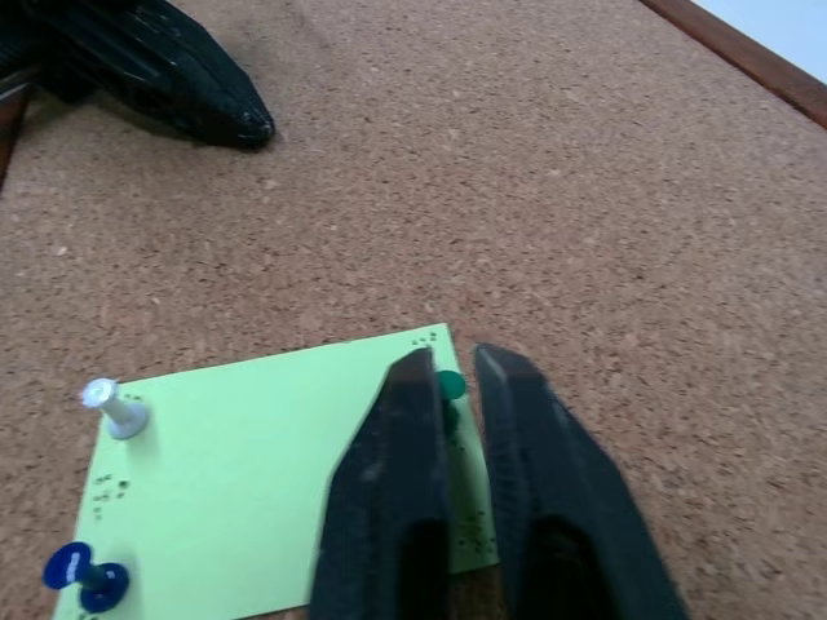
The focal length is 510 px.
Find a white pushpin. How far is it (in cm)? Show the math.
Pixel: (127, 416)
Edges: (92, 381), (139, 432)
Apparent size = sqrt((139 - 92)^2 + (432 - 381)^2) = 69 px
Physical size: about 1.4 cm
Distance = focal length * physical size / apparent size = 510 * 1.4 / 69 = 10.3 cm
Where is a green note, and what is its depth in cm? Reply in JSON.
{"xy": [204, 503], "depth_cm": 9.4}
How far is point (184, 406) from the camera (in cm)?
10.7
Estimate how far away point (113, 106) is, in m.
0.18
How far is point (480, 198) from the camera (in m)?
0.15
